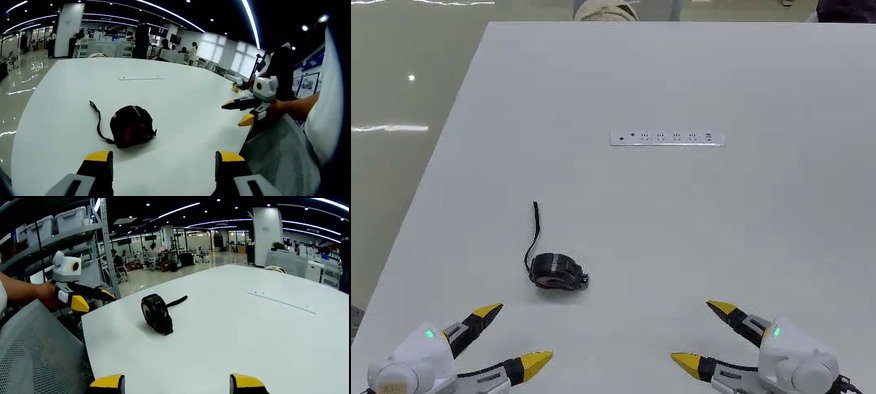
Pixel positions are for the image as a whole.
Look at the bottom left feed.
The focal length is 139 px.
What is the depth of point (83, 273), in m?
0.960
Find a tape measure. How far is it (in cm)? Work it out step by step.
Position in the image: (156, 312)
Edge pixels: (162, 333), (164, 300)
Size in pixels = √((164 - 162)² + (333 - 300)²) = 33 px
Real size ≈ 8.0 cm
Distance = focal length × real size / size in pixels = 139 × 8.0 / 33 = 33.7 cm
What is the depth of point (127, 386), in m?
0.206
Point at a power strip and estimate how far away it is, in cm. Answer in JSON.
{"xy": [281, 301], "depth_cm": 41.3}
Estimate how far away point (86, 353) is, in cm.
31.2
